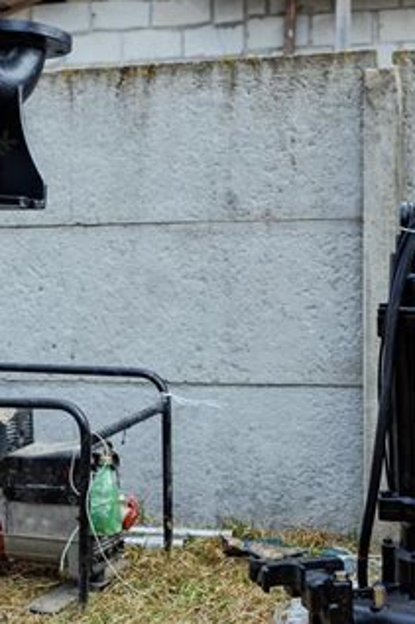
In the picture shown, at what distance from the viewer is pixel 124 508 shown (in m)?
4.07

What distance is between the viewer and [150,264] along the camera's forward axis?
15.4 feet

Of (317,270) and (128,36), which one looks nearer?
(317,270)

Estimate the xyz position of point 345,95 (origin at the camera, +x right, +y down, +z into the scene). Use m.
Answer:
(0.49, -0.77, 4.50)

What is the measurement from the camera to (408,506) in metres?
3.10

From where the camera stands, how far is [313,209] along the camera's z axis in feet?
14.9

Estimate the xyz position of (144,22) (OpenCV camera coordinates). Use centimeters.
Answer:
(-48, -220, 966)

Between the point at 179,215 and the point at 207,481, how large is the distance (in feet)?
3.26

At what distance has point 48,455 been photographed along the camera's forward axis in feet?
12.6

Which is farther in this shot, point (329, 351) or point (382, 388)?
point (329, 351)

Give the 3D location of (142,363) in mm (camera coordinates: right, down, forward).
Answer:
(-244, 193, 4704)

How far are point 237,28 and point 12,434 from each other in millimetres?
5745

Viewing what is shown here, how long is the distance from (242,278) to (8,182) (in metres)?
2.02

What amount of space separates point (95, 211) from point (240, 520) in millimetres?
1286

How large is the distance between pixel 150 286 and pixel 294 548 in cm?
114

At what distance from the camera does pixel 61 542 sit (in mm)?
3839

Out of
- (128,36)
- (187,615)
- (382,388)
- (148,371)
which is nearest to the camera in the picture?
(382,388)

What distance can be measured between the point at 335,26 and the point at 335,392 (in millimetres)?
4926

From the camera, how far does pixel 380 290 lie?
438 centimetres

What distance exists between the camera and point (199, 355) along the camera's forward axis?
4650mm

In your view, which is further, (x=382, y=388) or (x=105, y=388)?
(x=105, y=388)

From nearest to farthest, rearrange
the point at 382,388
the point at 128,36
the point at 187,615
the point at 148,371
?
the point at 382,388 < the point at 187,615 < the point at 148,371 < the point at 128,36

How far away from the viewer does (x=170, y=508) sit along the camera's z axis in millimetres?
4221
